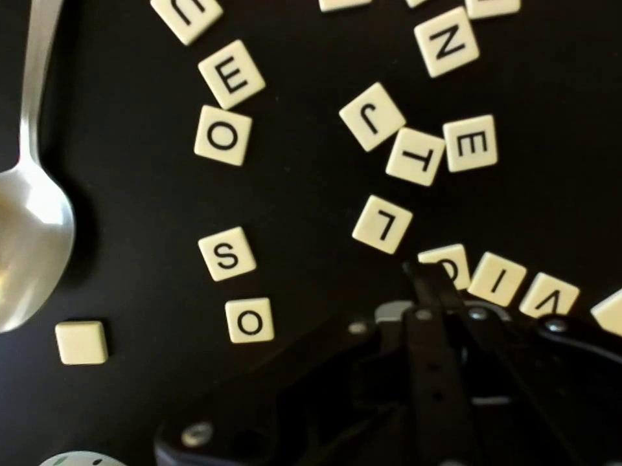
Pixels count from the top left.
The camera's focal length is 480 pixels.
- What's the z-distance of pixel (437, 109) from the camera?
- around 178 millimeters
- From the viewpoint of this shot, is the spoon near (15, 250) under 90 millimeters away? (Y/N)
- N
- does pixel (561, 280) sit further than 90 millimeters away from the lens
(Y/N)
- Y
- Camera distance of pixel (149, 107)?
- around 185 millimeters
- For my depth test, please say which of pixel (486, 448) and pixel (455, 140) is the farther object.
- pixel (455, 140)
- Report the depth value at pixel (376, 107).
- around 178 millimeters
